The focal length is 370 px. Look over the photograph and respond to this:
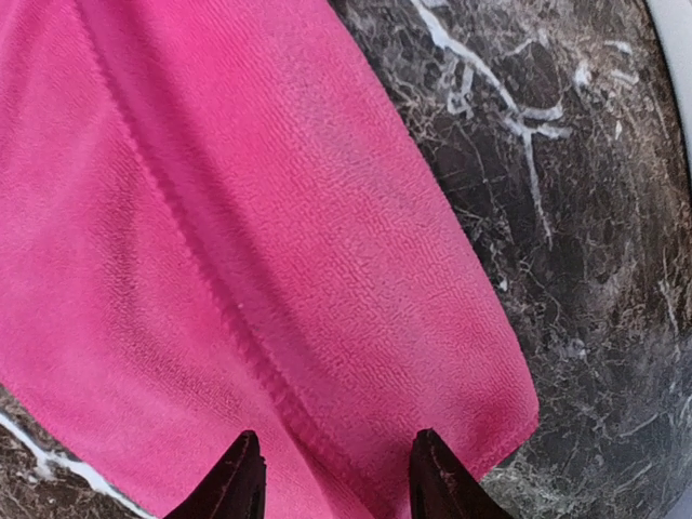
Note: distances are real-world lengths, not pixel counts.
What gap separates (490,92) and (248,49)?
3.32 inches

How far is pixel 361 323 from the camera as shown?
0.346ft

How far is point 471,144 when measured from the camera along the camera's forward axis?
11.8cm

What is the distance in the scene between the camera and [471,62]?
11.4 centimetres

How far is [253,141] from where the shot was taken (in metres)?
0.097

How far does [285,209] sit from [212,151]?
0.088 ft

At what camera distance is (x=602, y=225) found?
13.1 cm

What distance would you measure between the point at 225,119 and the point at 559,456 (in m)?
0.206

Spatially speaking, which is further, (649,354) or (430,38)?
(649,354)

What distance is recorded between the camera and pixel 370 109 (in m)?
0.103

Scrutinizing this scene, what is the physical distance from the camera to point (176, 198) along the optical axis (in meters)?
0.101

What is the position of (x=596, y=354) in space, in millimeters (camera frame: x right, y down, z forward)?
(122, 44, 140)

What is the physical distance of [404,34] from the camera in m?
0.109

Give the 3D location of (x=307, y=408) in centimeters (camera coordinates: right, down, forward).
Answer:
(-0.9, 4.5, 10.7)

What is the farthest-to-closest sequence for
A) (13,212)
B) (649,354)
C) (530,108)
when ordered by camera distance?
(649,354) → (530,108) → (13,212)

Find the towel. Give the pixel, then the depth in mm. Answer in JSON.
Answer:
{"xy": [271, 249], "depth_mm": 102}

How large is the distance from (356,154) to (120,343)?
94 millimetres

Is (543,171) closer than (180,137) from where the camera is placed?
No
